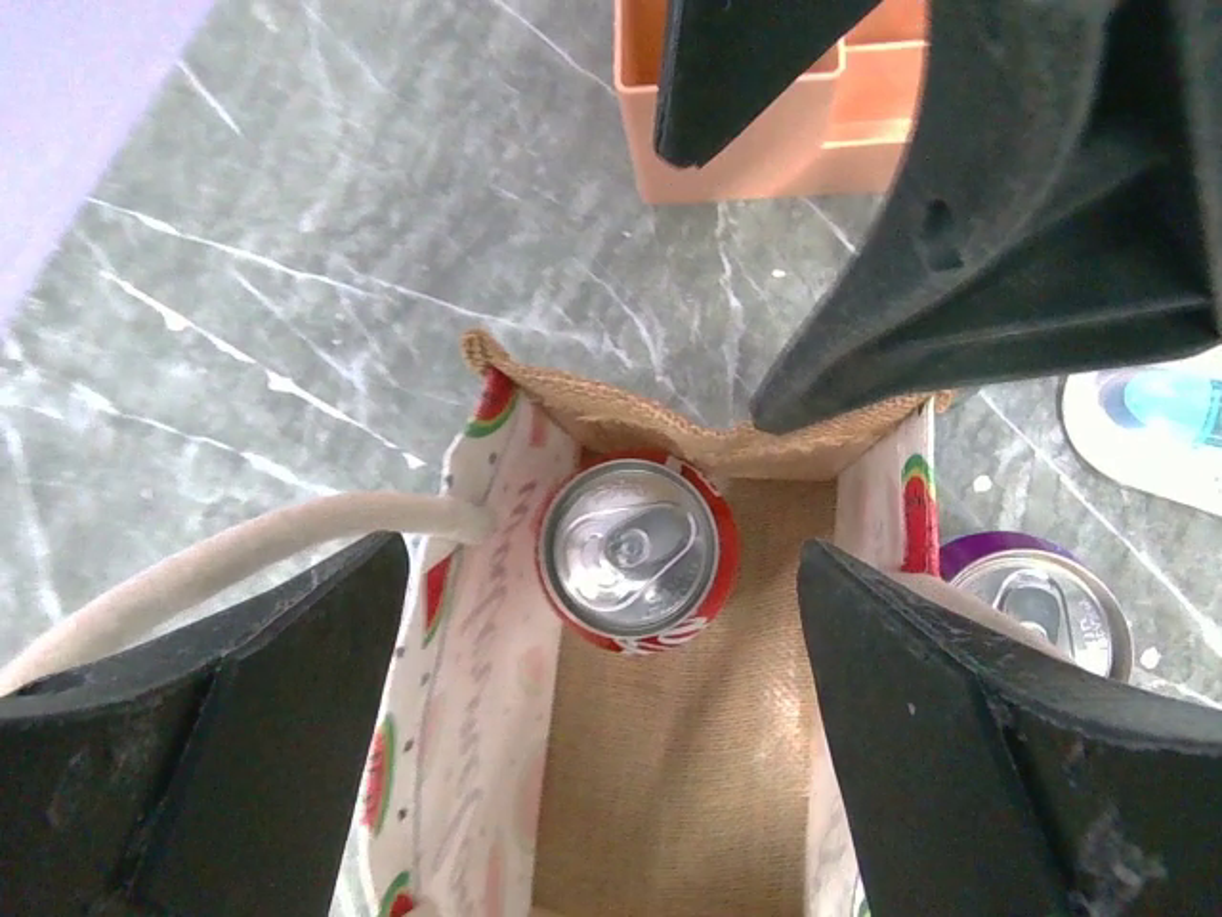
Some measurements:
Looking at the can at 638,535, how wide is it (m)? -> Approx. 0.060 m.
